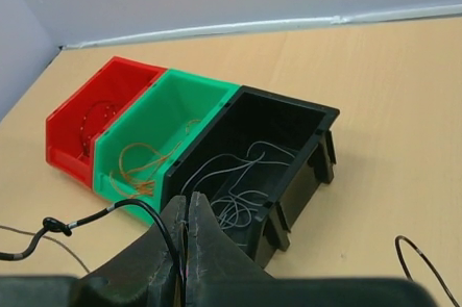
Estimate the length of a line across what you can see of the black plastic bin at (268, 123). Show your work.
Physical size ≈ 12.9 cm
Edge pixels: (204, 128), (309, 197)
Size in the image = sqrt((309 - 204)^2 + (197 - 128)^2) = 126 px
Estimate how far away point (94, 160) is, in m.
0.490
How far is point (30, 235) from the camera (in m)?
0.528
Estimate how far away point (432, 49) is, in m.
0.515
